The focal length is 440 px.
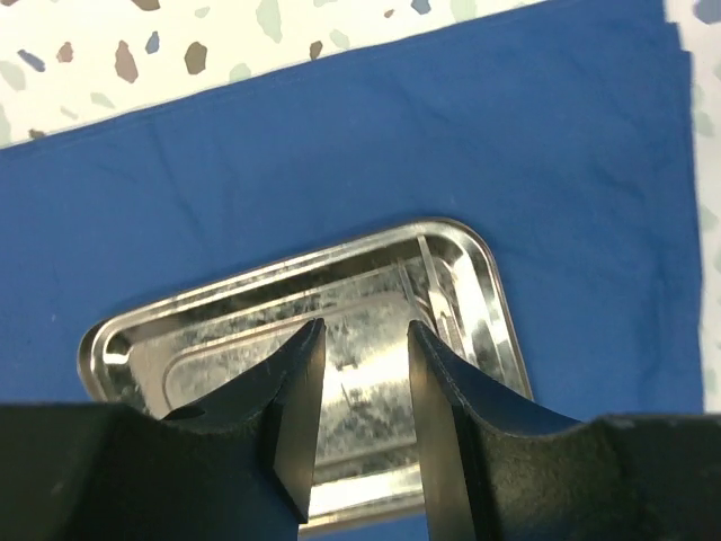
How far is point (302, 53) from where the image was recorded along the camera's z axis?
0.733ft

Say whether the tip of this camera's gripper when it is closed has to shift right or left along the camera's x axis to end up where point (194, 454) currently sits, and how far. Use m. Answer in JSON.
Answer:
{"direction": "left", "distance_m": 0.017}

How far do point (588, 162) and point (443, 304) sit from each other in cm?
10.2

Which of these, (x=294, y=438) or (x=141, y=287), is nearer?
(x=294, y=438)

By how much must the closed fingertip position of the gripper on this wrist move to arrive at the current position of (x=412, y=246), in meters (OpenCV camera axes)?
(0.024, -0.034, 0.084)

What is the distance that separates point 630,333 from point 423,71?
0.174 metres

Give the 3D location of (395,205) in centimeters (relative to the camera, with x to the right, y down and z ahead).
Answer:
(1.4, -3.7, 23.2)

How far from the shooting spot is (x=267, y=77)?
0.226m

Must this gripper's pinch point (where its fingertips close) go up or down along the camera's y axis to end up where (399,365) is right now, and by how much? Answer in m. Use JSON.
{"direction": "down", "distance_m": 0.032}

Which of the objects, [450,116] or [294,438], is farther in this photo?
[450,116]

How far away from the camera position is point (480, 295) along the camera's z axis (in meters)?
0.235

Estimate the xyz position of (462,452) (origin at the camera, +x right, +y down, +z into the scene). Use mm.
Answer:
(13, 25, 63)

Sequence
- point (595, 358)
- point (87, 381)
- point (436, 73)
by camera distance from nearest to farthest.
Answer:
point (436, 73)
point (595, 358)
point (87, 381)

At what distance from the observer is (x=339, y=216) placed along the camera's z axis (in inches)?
9.27

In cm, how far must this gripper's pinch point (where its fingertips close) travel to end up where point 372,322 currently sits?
9.7

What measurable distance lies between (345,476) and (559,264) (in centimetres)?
17.5

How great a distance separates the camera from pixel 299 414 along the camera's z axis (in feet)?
0.310

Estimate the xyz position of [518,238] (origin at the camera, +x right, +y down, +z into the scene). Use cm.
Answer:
(7.7, -2.0, 23.0)

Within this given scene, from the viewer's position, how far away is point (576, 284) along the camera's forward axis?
232 millimetres

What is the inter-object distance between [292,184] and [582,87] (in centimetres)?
15.2

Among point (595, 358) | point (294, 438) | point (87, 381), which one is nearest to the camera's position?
point (294, 438)

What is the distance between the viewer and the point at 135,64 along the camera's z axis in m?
0.233

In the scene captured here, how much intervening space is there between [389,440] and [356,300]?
3.41 inches

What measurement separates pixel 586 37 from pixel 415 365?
0.187 metres

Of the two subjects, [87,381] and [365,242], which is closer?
[365,242]

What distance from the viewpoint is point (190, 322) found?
0.840ft

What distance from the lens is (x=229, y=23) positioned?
0.225 meters
